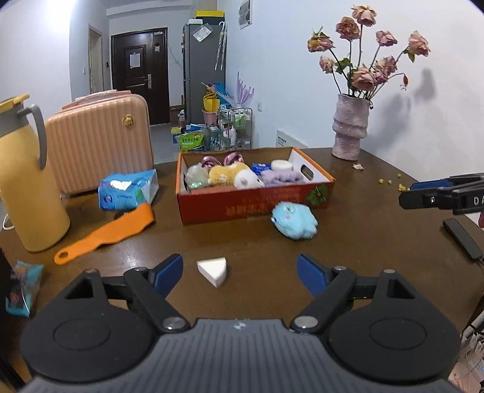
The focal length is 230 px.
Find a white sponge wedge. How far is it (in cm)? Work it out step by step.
Position in the image: (213, 270)
Edges: (202, 275), (227, 271)
Span in the image = √((227 − 202)² + (275 − 271)²) = 25 px
True span ≈ 3.7 cm
Depth = focal length × true span ÷ span in the image = 230 × 3.7 ÷ 25 = 34.0 cm
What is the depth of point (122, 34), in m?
3.060
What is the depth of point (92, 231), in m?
0.399
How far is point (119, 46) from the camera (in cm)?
319.9
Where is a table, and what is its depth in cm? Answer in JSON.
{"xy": [363, 241], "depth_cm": 39.4}
